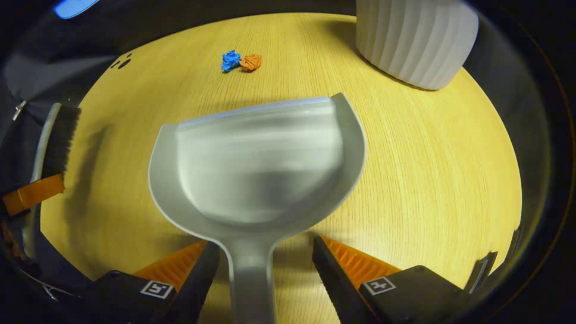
Relative to the camera, the blue paper wad at column 229, row 61 sits at a depth of 21.5 cm.
Relative to the camera, the dustpan at column 256, row 162 sits at a depth of 16.2 cm.
Relative to the camera, pixel column 191, row 58 sits at a depth of 26.1 cm.
